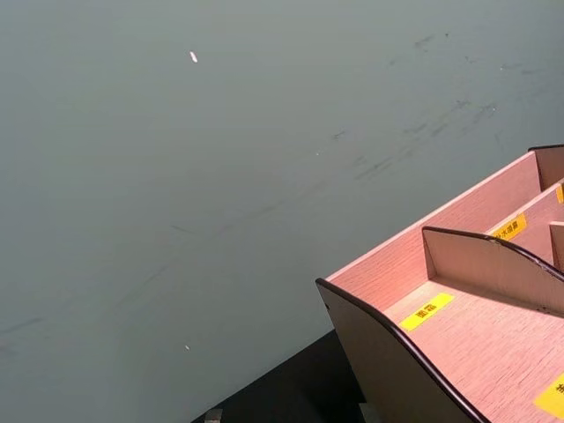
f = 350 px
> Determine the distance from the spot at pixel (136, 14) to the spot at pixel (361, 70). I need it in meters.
Close to 0.241 meters.
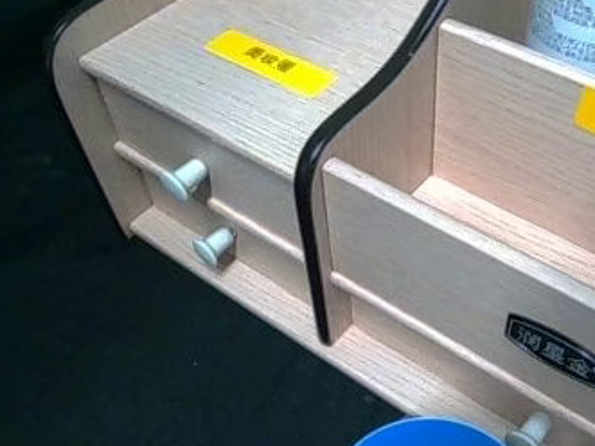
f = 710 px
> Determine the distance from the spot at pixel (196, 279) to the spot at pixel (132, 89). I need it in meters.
Close to 0.083 meters.
